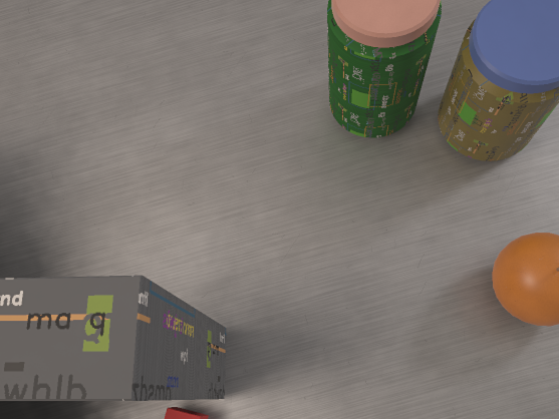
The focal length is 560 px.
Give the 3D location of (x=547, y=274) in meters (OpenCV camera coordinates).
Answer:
(0.190, 0.046, 0.396)

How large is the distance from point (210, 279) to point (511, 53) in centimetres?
29.4

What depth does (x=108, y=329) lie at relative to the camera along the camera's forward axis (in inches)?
10.19

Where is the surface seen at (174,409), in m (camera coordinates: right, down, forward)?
(-0.082, 0.155, 0.427)

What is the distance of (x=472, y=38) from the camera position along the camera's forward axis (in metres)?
0.40

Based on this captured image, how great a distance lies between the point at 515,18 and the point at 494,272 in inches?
7.30

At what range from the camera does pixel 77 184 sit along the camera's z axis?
1.730 ft

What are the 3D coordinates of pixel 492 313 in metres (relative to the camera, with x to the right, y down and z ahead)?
(0.174, 0.085, 0.454)

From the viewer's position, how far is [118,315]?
0.854 feet

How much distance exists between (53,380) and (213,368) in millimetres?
174

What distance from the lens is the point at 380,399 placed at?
1.444 feet

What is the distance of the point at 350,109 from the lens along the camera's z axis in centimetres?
47.2

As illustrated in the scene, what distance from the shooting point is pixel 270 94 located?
0.54 metres

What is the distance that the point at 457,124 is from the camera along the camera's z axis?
1.524 ft

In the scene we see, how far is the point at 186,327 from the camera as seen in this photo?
1.121 ft
